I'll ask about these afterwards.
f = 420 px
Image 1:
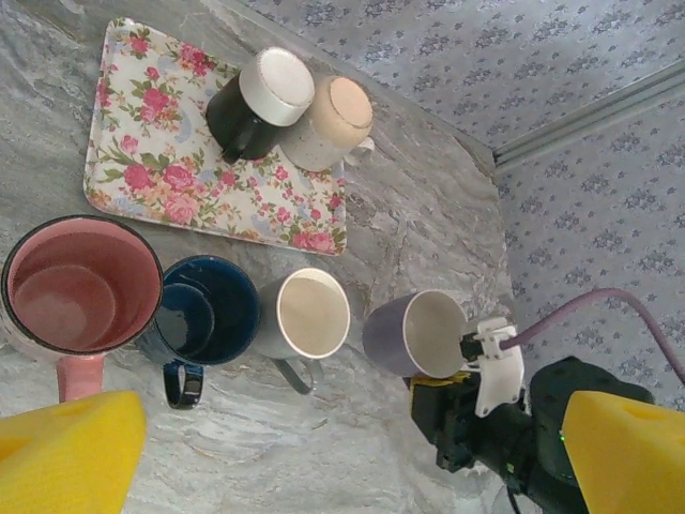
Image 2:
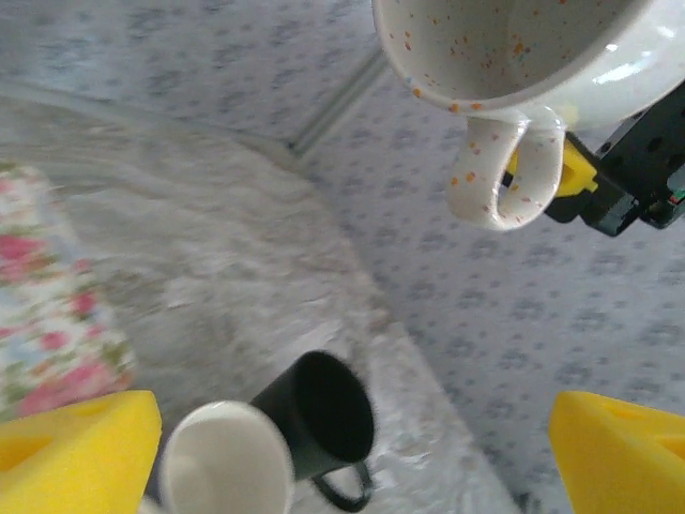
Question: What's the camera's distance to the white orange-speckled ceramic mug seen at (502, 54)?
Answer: 17.4cm.

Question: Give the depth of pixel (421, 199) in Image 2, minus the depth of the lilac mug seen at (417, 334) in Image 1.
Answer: 27.6cm.

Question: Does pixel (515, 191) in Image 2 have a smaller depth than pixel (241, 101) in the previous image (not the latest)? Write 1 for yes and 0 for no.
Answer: 1

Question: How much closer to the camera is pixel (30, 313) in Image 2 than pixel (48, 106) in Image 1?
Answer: 7.6cm.

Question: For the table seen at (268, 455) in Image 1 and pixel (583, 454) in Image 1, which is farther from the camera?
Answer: The table seen at (268, 455) in Image 1.

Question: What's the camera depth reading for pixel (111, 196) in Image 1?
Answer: 38.5cm.

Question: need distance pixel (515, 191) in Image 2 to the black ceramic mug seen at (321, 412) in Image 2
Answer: 27.0cm.

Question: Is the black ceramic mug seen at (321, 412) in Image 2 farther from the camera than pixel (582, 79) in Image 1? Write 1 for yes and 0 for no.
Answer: 0

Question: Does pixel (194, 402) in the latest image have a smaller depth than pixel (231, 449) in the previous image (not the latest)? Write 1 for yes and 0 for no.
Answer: 1

